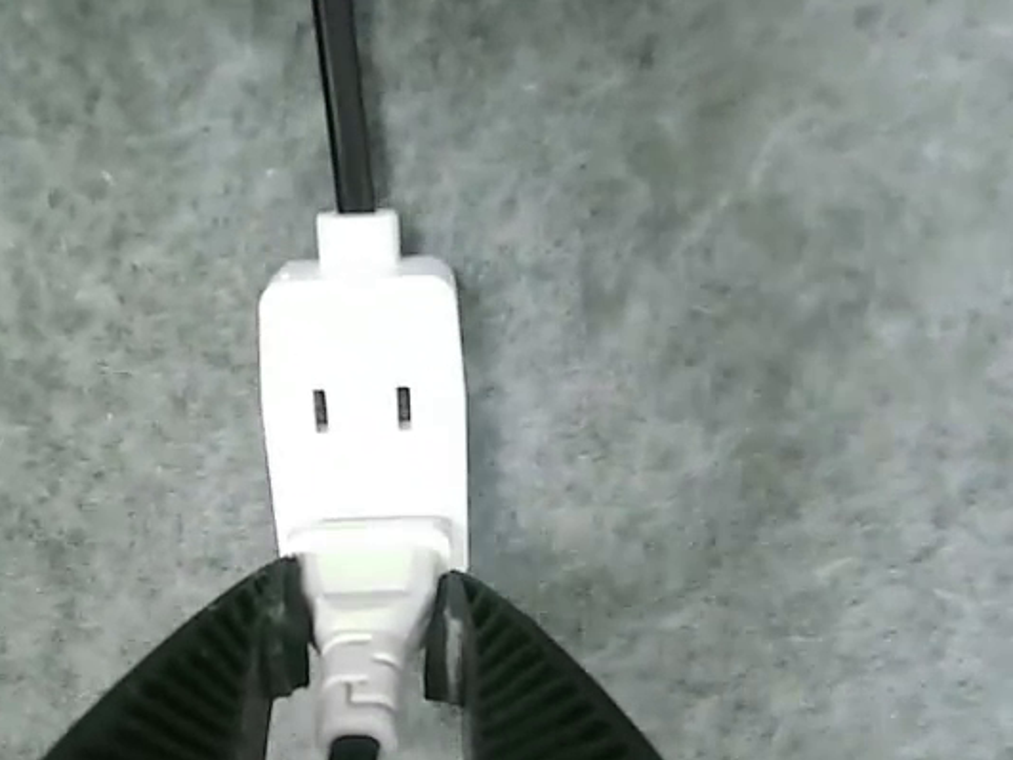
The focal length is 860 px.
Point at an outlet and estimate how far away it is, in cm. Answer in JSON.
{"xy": [361, 392], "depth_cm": 12.5}
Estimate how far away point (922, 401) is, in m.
0.140
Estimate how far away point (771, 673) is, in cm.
16.5
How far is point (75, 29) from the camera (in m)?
0.118
